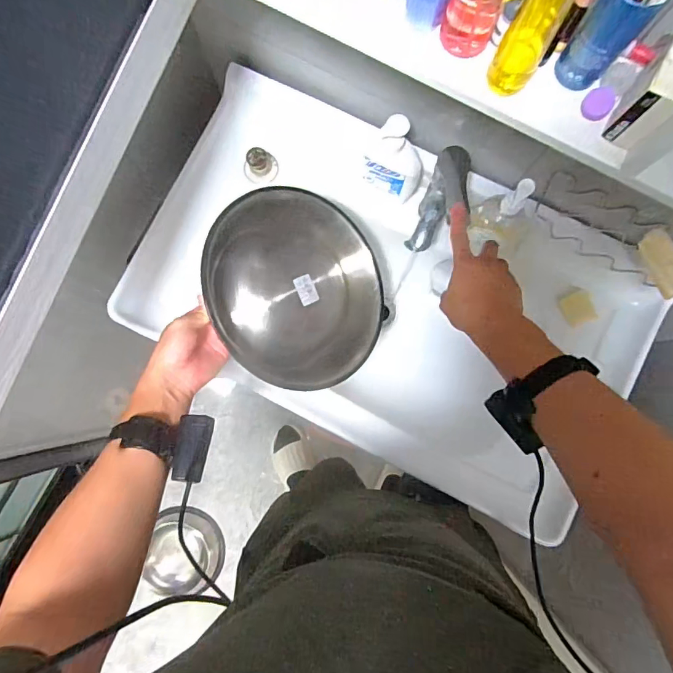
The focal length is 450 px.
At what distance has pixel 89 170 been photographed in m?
0.387

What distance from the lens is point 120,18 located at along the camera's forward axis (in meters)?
0.375

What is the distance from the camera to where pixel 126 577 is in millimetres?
402

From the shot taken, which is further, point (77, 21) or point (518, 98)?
point (518, 98)

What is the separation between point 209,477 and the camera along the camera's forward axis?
1.412 m

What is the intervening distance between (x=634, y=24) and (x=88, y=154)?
44.6 cm

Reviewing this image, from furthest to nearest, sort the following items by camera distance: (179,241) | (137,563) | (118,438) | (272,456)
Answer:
(272,456) > (179,241) > (118,438) > (137,563)

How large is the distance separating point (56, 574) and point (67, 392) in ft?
1.936

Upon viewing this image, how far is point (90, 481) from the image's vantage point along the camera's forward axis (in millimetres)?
426

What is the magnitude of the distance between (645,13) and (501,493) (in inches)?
24.37

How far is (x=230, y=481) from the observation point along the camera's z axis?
1.420 meters

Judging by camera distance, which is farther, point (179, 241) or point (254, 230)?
point (179, 241)

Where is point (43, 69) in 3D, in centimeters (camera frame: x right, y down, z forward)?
(-22.7, -20.7, 34.6)

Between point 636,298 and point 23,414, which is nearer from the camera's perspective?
point 636,298

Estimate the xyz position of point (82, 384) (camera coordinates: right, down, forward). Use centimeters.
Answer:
(-50.5, 9.5, 88.9)

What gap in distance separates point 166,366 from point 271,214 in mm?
248

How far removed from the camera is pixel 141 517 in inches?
16.91

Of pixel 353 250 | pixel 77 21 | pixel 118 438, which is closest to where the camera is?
pixel 77 21

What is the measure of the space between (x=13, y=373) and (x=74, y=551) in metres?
0.162

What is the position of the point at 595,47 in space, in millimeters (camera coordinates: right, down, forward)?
(213, -238, 368)

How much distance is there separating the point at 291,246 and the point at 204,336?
183 mm

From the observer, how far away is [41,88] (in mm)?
349

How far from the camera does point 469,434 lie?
0.765m
